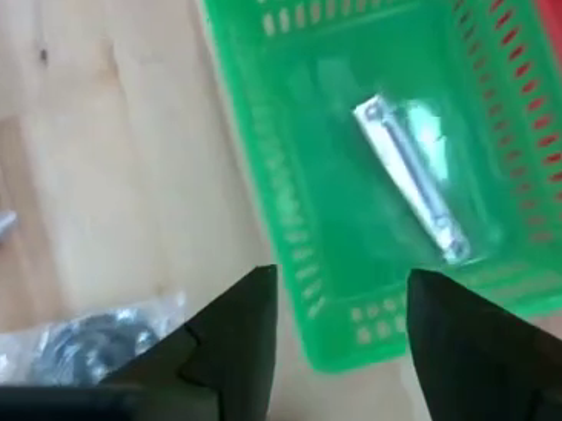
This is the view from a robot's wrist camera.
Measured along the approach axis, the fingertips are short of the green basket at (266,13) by 12.8 centimeters.
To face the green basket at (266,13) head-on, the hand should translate 2.3 centimeters left and 5.5 centimeters up.
